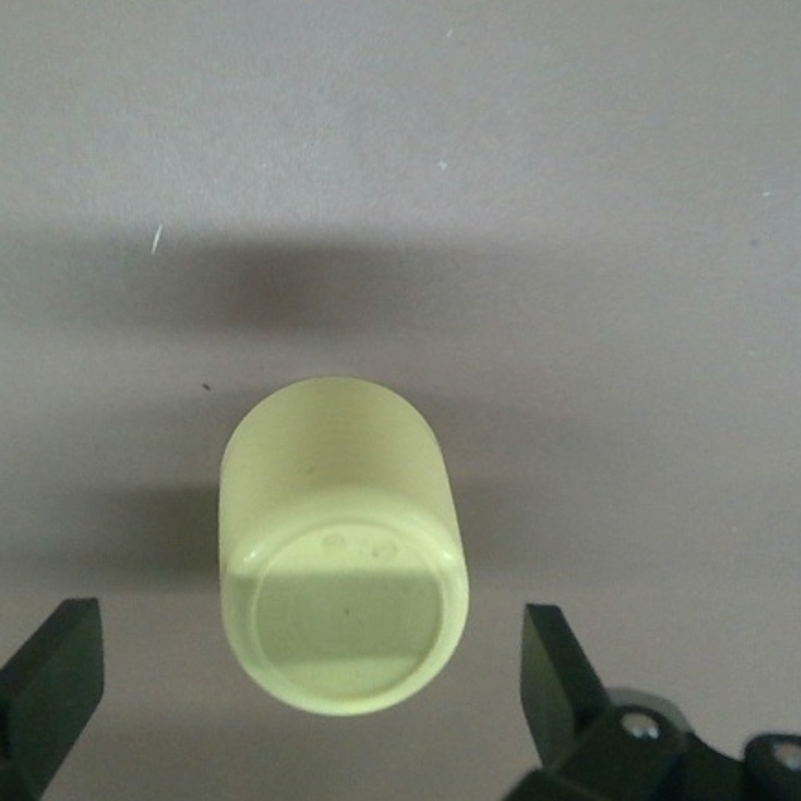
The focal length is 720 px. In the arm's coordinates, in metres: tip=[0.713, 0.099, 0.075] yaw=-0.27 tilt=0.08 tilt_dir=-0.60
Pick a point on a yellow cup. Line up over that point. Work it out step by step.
Yellow cup: at (338, 545)
Where the gripper would land: (319, 620)
Gap right in the picture ≈ 0.005 m
Gap up in the picture ≈ 0.021 m
Picture right, in the arm's axes = (cos(yaw), sin(yaw)) = (cos(-0.27), sin(-0.27)) = (0.964, -0.267)
Picture up, in the arm's axes = (-sin(yaw), cos(yaw)) = (0.267, 0.964)
Move = gap right × picture right + gap up × picture up = 0.005 × (0.964, -0.267) + 0.021 × (0.267, 0.964) = (0.010, 0.019) m
Goal = tip + move = (0.713, 0.099) + (0.010, 0.019) = (0.723, 0.118) m
Length of the move = √(0.010² + 0.019²) = 0.021 m
Lined up to begin with (within 0.02 m)? 0.021 ≥ 0.02, so no
